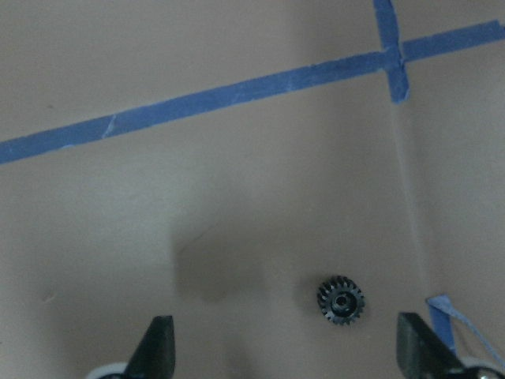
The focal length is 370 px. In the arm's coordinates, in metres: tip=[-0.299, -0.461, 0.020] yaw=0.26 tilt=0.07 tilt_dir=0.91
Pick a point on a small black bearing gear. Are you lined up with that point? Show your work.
Small black bearing gear: at (341, 299)
Where the gripper would land: (276, 300)
Error right in the picture: about 0.032 m
Error up in the picture: about 0.002 m
Picture right, in the arm's axes = (cos(yaw), sin(yaw)) = (cos(0.26), sin(0.26)) = (0.966, 0.257)
Picture up, in the arm's axes = (-sin(yaw), cos(yaw)) = (-0.257, 0.966)
Move = error right * picture right + error up * picture up = 0.032 * (0.966, 0.257) + 0.002 * (-0.257, 0.966) = (0.030, 0.010) m
New position = tip + move = (-0.299, -0.461) + (0.030, 0.010) = (-0.269, -0.451) m
Distance to move = sqrt(0.030^2 + 0.010^2) = 0.032 m
Lined up (within 0.02 m)? 0.032 >= 0.02, so no
